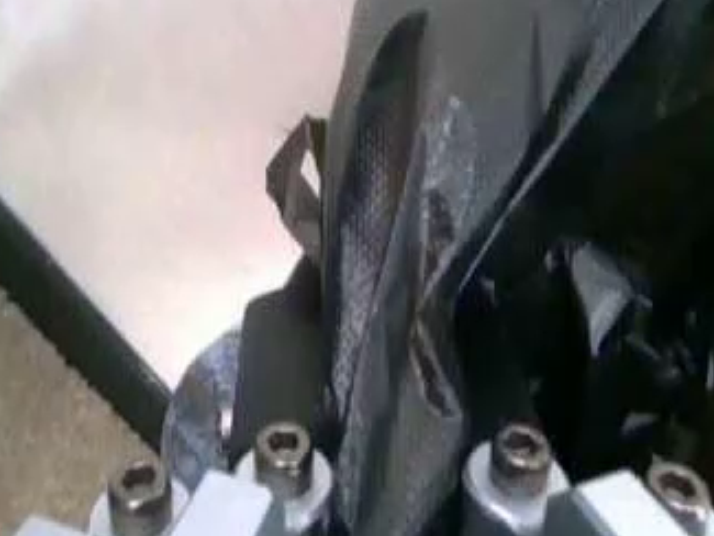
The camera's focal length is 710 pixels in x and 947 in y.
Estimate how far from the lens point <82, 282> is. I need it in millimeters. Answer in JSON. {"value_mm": 490}
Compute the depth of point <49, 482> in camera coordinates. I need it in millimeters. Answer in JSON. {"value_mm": 492}
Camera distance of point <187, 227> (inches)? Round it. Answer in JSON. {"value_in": 18}
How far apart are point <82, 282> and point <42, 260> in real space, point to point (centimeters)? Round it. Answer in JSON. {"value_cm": 3}
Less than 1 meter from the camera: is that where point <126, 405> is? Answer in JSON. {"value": true}
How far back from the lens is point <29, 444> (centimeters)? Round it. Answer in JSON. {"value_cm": 48}
